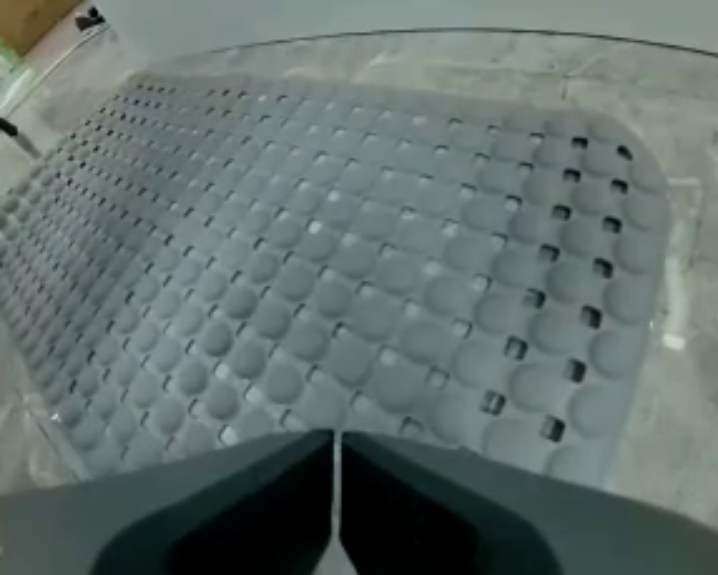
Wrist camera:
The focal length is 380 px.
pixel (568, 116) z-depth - 22.2 centimeters.
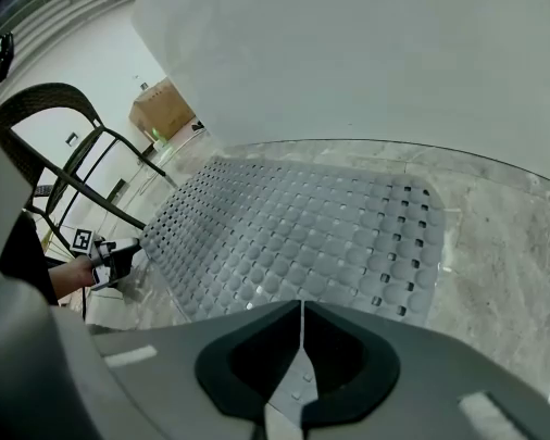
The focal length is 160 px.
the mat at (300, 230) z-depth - 24.5 centimeters.
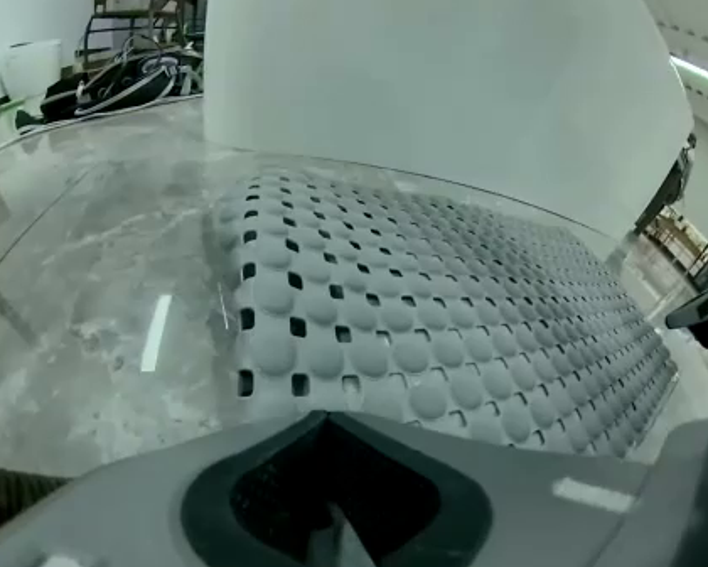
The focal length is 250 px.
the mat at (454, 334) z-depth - 16.8 centimeters.
